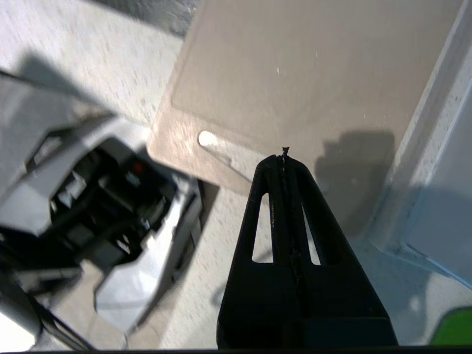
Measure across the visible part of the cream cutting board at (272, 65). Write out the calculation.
Real span ≈ 24.5 cm
Edges: (189, 32), (413, 122)
Apparent span = √((413 - 189)² + (122 - 32)²) = 241 px
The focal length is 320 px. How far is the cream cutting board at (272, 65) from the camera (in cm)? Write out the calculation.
Distance = focal length × real span / apparent span = 320 × 24.5 / 241 = 32.5 cm
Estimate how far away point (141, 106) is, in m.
0.34
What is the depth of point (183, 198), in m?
0.93
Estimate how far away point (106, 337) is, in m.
1.24
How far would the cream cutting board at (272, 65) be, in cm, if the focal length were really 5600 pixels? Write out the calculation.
Distance = focal length × real span / apparent span = 5600 × 24.5 / 241 = 569.3 cm
